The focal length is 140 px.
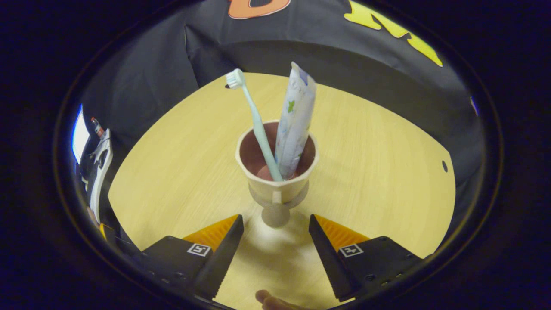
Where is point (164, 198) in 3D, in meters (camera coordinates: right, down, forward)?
(-0.208, 0.083, 0.180)

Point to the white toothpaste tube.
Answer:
(295, 125)

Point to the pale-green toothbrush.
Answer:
(257, 125)

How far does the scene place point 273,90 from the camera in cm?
33.2

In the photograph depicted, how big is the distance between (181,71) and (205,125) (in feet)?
1.219

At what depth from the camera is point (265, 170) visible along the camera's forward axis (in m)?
0.191

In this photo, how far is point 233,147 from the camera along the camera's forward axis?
232 millimetres

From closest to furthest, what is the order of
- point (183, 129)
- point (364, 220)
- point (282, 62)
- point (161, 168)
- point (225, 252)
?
point (225, 252) → point (364, 220) → point (161, 168) → point (183, 129) → point (282, 62)

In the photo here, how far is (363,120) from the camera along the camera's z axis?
0.893 ft

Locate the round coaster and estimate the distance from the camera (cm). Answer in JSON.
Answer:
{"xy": [276, 215], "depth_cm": 16.8}

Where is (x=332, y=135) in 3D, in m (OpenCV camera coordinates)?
(0.105, -0.049, 0.243)

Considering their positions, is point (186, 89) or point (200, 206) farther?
point (186, 89)

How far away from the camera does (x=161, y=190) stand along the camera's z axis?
7.36 inches

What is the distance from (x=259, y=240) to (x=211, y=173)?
0.137m

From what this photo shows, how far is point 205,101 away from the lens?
1.070 ft

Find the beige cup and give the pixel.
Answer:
(277, 188)

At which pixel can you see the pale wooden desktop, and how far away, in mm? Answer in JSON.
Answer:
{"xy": [370, 172], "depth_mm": 200}

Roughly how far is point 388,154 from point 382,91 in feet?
0.830

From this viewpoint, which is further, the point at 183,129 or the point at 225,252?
the point at 183,129

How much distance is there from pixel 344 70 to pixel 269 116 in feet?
0.959

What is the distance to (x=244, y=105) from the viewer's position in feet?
0.976

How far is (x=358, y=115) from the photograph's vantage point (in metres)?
0.281
